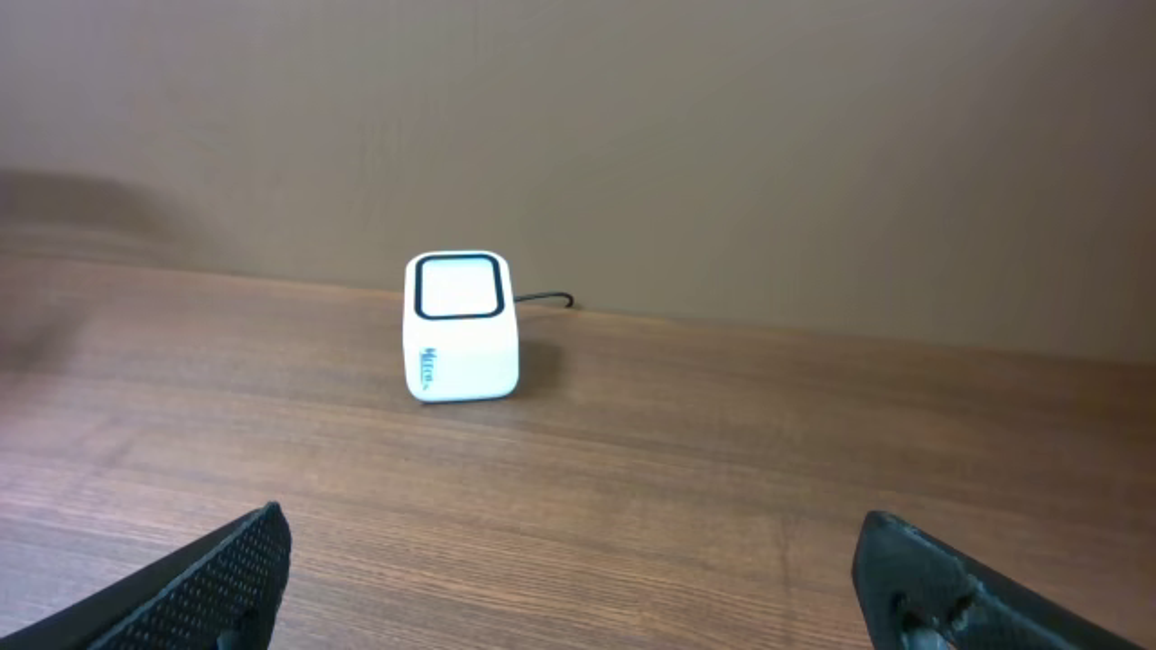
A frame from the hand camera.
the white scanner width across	8.7 centimeters
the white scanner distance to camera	46.0 centimeters
